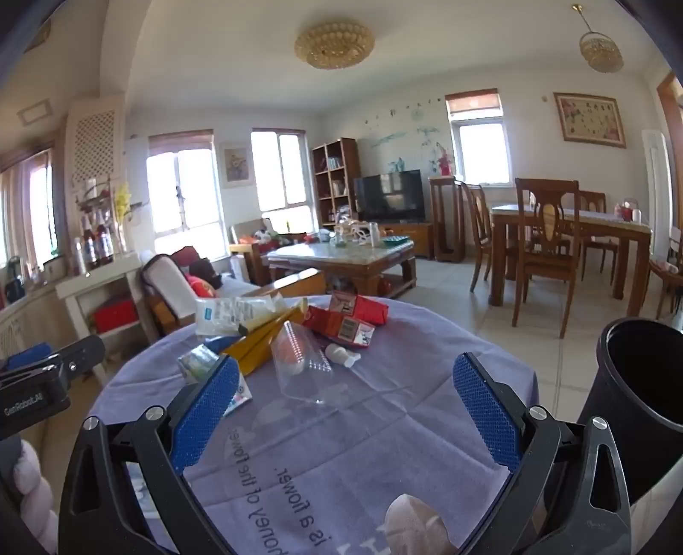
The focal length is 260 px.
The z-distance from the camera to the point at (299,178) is 4.49 metres.
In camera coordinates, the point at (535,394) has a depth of 0.22 metres.
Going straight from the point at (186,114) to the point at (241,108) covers 0.94 metres.
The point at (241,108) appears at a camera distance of 3.29 metres.
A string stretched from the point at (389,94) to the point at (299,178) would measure 2.19 metres.
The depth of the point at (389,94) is 3.40 metres.
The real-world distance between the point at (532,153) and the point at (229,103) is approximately 4.25 metres.
